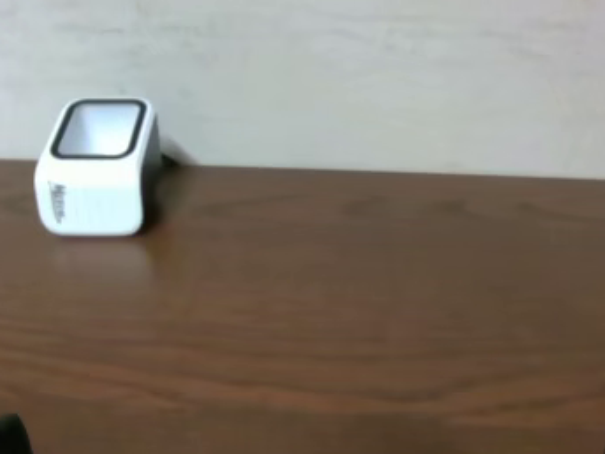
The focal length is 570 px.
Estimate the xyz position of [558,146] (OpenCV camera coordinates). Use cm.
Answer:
(26.1, -8.1, 58.1)

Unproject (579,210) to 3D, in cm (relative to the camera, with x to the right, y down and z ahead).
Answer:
(25.9, -1.5, 53.1)

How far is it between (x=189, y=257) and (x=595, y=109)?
0.416 metres

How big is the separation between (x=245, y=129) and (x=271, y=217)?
12.7 centimetres

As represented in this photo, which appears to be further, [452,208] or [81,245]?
[452,208]

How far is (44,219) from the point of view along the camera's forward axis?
473mm

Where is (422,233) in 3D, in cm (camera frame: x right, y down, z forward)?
(10.4, 0.6, 49.2)

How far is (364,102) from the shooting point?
57.6 centimetres

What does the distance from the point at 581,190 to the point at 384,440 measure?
1.285 feet

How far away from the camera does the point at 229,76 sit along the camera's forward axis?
575mm

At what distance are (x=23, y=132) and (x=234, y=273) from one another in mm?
339

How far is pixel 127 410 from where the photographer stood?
0.314 m

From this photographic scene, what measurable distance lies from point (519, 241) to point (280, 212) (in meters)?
0.210

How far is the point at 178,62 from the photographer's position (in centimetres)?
57.2

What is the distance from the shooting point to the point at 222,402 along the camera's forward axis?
0.320 meters

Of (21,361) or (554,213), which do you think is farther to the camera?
(554,213)

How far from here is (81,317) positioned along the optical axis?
38.8 centimetres

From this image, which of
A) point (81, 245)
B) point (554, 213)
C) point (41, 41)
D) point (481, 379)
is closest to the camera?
point (481, 379)

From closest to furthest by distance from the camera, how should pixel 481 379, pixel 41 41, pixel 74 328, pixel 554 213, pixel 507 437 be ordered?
pixel 507 437 < pixel 481 379 < pixel 74 328 < pixel 554 213 < pixel 41 41

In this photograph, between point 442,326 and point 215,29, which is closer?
point 442,326

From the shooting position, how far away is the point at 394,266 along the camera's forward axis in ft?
1.457

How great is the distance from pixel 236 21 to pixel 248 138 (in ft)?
0.376

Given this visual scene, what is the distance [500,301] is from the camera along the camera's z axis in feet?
1.326
